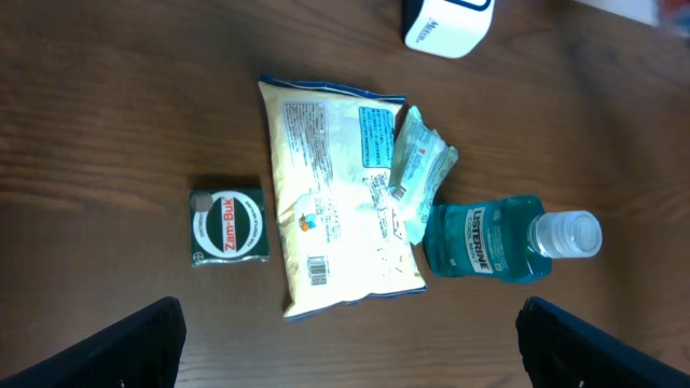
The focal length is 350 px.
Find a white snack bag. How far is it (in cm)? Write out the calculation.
Position in the image: (350, 263)
Endpoints: (330, 84), (355, 299)
Size in pixels = √((355 - 330)² + (299 - 84)²) = 216 px
Actual size ≈ 19.3 cm
Distance = focal length × actual size / size in pixels = 350 × 19.3 / 216 = 31.3 cm
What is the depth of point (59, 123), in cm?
28.2
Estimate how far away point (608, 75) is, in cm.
54.7
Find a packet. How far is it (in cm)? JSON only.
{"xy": [425, 157], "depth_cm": 36.0}
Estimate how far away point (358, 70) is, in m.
0.388
